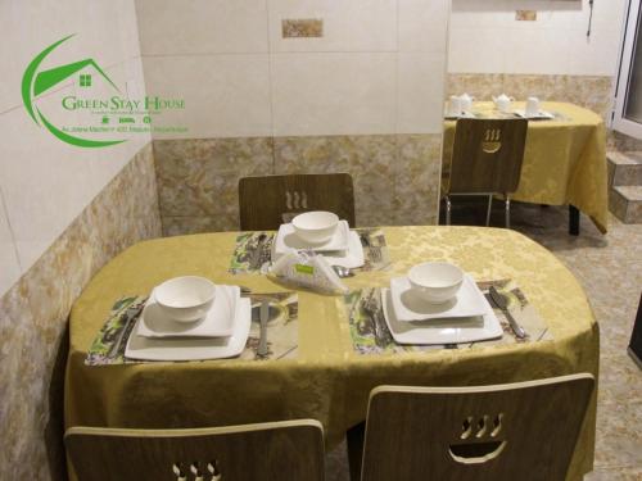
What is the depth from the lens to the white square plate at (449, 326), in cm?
121.7
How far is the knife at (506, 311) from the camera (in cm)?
129.8
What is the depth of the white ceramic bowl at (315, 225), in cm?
160.1
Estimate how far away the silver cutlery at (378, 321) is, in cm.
126.9
